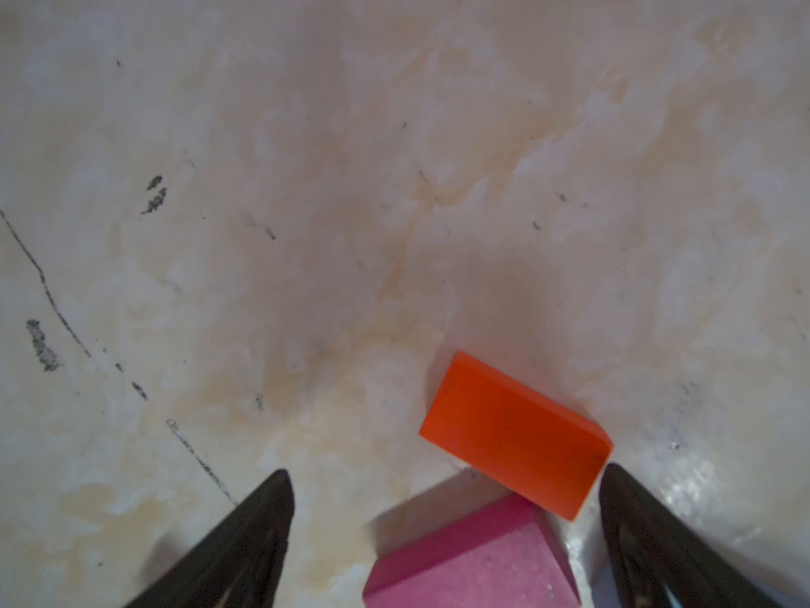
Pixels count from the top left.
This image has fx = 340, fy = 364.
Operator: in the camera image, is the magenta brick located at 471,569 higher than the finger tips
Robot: No.
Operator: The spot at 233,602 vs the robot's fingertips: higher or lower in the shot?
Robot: Lower.
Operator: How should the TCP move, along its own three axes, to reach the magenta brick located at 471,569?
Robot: Right 0.9 cm / down 2.5 cm / back 0.5 cm.
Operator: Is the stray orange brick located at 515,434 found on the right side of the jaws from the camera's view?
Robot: Yes.
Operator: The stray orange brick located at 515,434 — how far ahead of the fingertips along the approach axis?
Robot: Approx. 1.1 cm.
